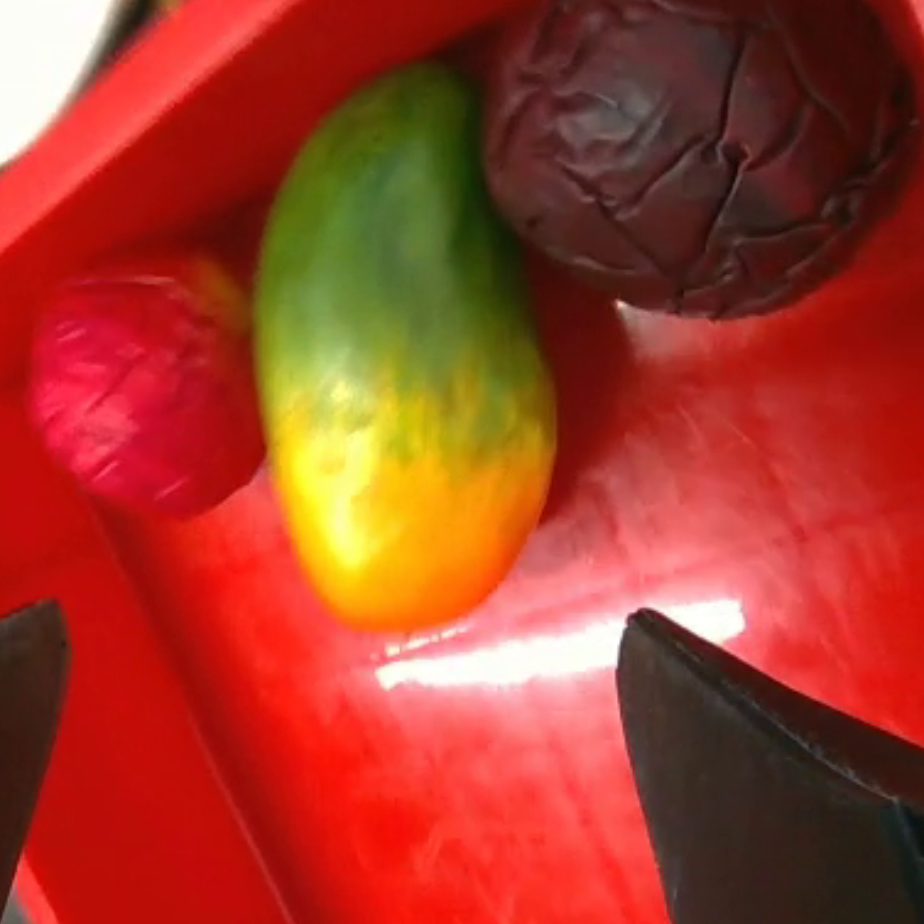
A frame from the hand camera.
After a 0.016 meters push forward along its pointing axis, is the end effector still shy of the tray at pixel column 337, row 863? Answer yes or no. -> Yes
